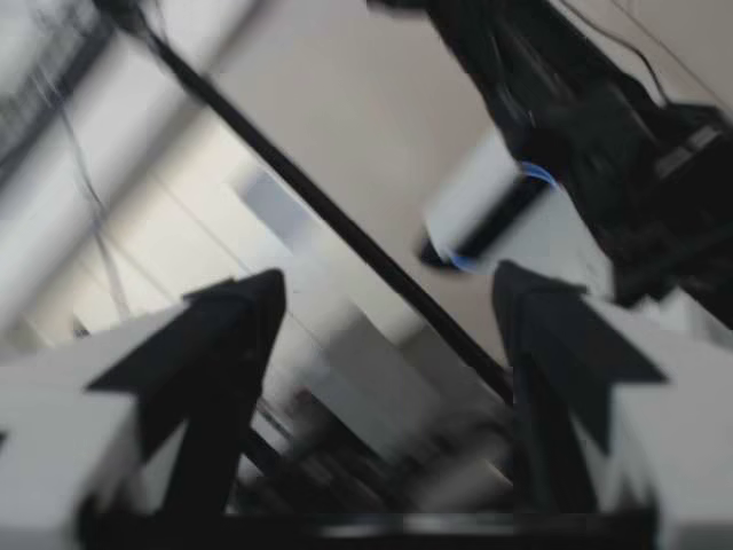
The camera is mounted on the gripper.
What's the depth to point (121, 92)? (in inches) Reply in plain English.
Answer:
Point (121, 92) sits 79.1 inches from the camera.
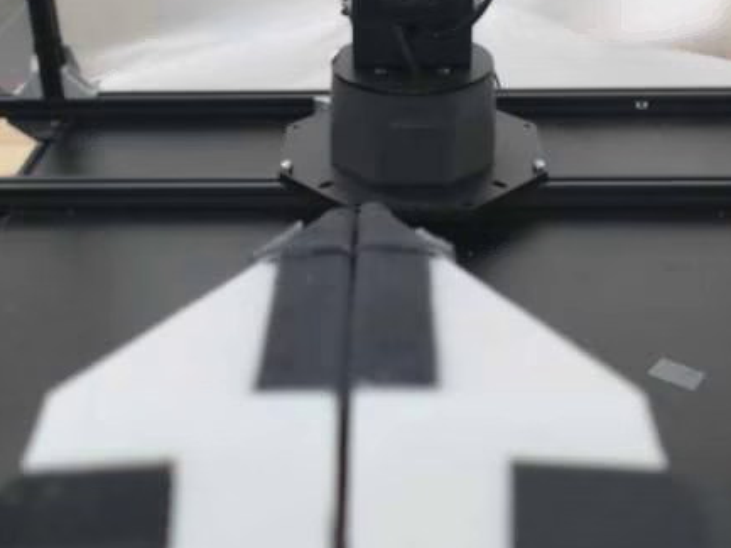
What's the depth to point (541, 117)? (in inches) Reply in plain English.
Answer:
Point (541, 117) sits 39.4 inches from the camera.
